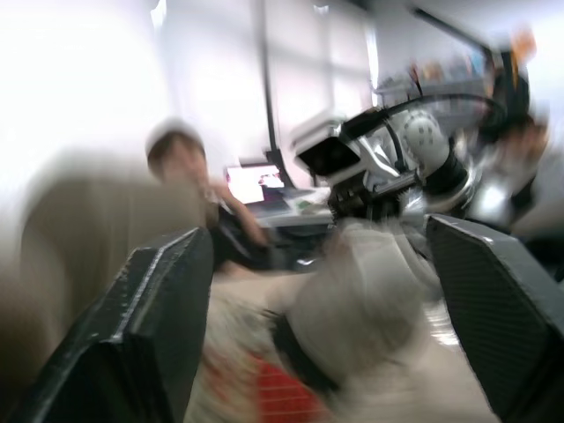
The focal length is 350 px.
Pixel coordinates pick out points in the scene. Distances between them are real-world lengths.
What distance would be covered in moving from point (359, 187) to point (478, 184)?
0.18 meters

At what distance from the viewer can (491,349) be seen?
70 millimetres

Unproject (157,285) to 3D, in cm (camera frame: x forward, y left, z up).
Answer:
(6.4, 2.3, -1.4)

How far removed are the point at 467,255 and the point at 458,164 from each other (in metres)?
0.32

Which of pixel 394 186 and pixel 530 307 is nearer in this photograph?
pixel 530 307

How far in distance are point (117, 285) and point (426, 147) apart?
323 mm

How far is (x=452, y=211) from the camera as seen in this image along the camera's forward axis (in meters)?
0.37

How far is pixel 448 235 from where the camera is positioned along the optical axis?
0.09 m

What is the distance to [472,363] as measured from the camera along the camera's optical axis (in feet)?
0.26

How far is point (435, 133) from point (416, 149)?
0.03 meters

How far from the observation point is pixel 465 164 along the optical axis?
0.38m

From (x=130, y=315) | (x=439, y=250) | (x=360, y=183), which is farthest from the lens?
(x=360, y=183)

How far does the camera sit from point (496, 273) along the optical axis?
0.07 metres

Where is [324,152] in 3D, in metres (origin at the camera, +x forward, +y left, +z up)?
(0.267, -0.032, 0.043)

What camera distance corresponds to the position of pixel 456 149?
0.36 m

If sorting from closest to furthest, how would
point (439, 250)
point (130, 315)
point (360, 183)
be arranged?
1. point (130, 315)
2. point (439, 250)
3. point (360, 183)

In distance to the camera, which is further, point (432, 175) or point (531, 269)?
point (432, 175)

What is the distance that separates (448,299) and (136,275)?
7.4 centimetres

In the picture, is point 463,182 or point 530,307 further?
point 463,182

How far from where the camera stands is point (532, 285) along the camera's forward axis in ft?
0.20

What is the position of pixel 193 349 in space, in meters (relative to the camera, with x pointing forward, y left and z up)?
(0.081, 0.021, -0.032)

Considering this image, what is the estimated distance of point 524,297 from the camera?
0.06 m
